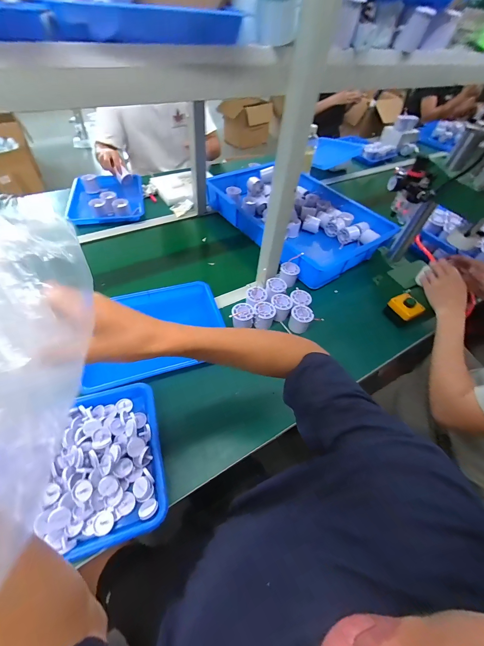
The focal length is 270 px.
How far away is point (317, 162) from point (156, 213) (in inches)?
35.03

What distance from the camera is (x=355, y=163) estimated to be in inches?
61.67

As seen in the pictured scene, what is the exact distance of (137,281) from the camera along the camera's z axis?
111.3 cm

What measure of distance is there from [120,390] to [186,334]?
1.058 feet

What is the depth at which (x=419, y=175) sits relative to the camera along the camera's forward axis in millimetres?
663

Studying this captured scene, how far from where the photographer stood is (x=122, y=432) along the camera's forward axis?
0.50m

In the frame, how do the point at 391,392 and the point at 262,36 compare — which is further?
the point at 391,392

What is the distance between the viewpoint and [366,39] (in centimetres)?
46.5

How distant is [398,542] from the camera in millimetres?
189

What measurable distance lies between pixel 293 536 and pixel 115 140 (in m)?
1.50

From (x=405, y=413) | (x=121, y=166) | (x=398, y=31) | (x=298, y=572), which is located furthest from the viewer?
(x=121, y=166)

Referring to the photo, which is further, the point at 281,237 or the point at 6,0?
the point at 281,237

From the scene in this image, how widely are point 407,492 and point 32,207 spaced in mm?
1421

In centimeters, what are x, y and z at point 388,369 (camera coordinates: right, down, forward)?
(60.1, 19.2, 110.0)

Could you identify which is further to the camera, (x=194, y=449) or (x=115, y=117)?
(x=115, y=117)

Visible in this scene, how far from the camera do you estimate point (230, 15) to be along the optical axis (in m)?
0.35

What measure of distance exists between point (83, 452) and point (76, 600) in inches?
9.46

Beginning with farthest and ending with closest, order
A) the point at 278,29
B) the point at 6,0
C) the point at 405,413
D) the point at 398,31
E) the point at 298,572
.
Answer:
the point at 405,413, the point at 398,31, the point at 278,29, the point at 6,0, the point at 298,572

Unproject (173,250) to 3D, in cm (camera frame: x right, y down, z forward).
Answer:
(-38.9, -40.7, 151.2)

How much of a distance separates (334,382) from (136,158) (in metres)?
1.47

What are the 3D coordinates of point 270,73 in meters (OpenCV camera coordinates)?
(0.048, -0.424, 0.455)

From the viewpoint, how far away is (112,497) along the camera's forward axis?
0.44 meters

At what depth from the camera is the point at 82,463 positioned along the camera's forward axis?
0.45 meters
